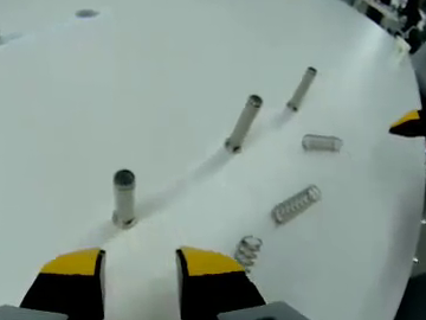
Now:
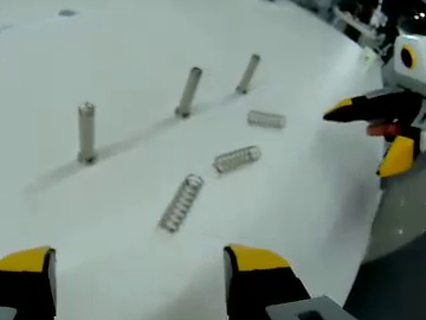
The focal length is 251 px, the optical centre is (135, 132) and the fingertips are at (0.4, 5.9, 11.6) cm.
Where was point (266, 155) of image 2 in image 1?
[325, 192]
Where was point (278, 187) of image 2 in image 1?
[336, 231]
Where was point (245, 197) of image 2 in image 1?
[303, 249]
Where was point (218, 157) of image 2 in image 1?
[277, 206]
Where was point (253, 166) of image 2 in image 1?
[313, 208]
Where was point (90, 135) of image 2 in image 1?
[130, 203]
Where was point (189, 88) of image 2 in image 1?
[245, 119]
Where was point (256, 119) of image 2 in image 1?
[311, 143]
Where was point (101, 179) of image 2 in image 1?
[144, 243]
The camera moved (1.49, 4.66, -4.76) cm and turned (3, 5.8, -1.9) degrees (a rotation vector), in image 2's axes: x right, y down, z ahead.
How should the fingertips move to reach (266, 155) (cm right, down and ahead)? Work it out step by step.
Same point in image 1: (325, 192)
Lens distortion: too large to triangulate
Depth by eye ≈ 24.8 cm
Right of the camera ≈ 14.3 cm
Down from the camera ≈ 2.5 cm
Offset = (right, down, depth) - fingertips = (14.3, 2.5, 24.8) - (0.4, 5.9, 11.6) = (13.9, -3.4, 13.2) cm
Between the fingers? no
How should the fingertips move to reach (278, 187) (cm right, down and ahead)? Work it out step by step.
Same point in image 1: (336, 231)
Lens distortion: too large to triangulate
Depth by eye ≈ 21.9 cm
Right of the camera ≈ 14.3 cm
Down from the camera ≈ 5.5 cm
Offset = (right, down, depth) - fingertips = (14.3, 5.5, 21.9) - (0.4, 5.9, 11.6) = (13.9, -0.4, 10.3) cm
Between the fingers? no
